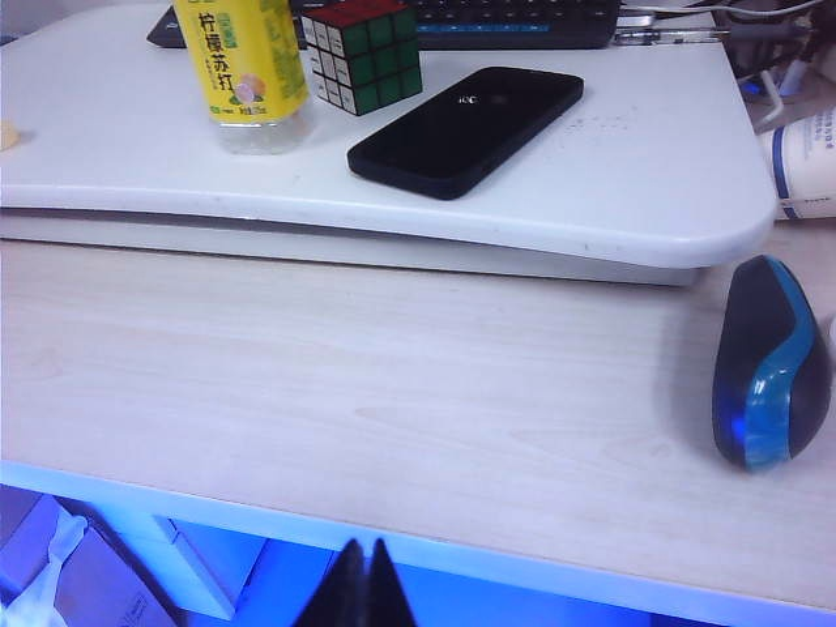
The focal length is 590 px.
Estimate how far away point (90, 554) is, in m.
0.74
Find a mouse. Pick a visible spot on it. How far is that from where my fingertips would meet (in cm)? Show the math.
Where the fingertips would meet: at (369, 543), depth ≈ 9.6 cm
Mouse: at (768, 365), depth ≈ 22.0 cm
Ahead = object depth − fingertip depth = 22.0 − 9.6 = 12.4 cm
Right of the fingertips ≈ 13.5 cm
Down from the fingertips ≈ -1.7 cm
Straight-line distance = √(ahead² + right² + down²) = √(12.4² + 13.5² + (-1.7)²) = 18.4 cm
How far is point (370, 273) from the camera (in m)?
0.37
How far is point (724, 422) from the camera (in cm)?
23.1
